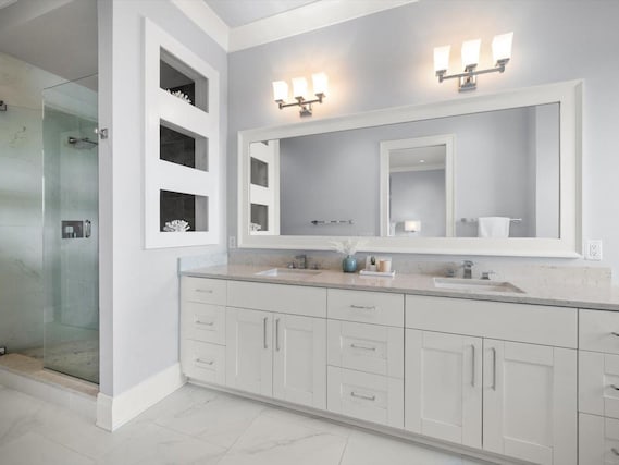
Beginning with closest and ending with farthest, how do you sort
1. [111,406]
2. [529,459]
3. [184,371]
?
[529,459], [111,406], [184,371]

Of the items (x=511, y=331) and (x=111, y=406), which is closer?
(x=511, y=331)

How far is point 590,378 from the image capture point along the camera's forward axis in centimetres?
114

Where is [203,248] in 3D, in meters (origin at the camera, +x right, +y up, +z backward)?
(-0.83, -0.13, -2.34)

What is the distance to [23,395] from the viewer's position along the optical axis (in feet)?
6.59

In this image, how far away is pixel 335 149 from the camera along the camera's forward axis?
2.20m

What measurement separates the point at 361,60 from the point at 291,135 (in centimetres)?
75

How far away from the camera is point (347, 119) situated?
2.15 metres

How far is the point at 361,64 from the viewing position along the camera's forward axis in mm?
2119

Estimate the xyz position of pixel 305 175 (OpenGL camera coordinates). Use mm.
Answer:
(-29, 447, -2299)

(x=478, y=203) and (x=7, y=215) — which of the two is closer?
(x=478, y=203)

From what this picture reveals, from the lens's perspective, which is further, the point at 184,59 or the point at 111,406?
the point at 184,59

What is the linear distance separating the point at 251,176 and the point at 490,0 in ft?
6.65

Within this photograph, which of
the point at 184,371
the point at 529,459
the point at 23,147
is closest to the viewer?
the point at 529,459

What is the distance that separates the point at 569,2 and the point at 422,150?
1.11 meters

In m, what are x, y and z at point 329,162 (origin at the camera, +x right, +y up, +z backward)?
(0.16, 0.53, -2.23)

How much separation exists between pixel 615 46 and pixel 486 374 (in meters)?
1.91

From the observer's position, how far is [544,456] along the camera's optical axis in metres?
1.21

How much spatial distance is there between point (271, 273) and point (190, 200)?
83 centimetres

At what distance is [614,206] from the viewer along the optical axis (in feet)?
5.03

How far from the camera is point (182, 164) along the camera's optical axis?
213cm

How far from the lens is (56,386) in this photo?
191 cm

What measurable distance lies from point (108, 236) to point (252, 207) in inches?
42.1
